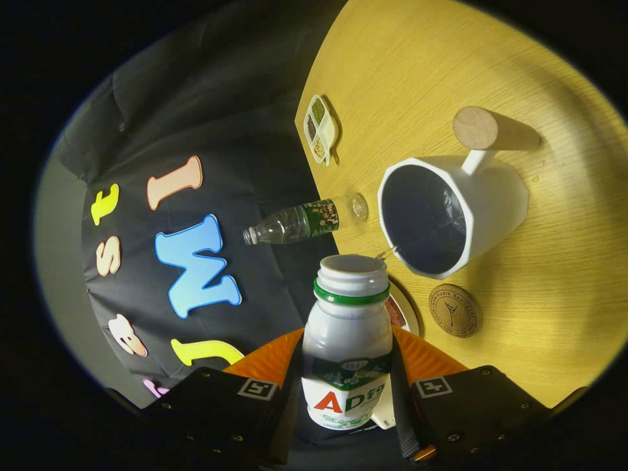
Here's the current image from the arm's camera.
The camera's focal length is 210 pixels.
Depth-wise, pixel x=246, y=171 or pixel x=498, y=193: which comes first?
pixel x=498, y=193

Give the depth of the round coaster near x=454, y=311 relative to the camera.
21.7 centimetres

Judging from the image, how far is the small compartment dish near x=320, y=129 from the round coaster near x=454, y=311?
50.5 centimetres

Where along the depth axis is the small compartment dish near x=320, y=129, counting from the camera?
46.2 centimetres

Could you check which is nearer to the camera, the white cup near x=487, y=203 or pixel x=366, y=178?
the white cup near x=487, y=203

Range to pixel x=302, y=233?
34.8 centimetres

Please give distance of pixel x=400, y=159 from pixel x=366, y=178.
10.6 centimetres

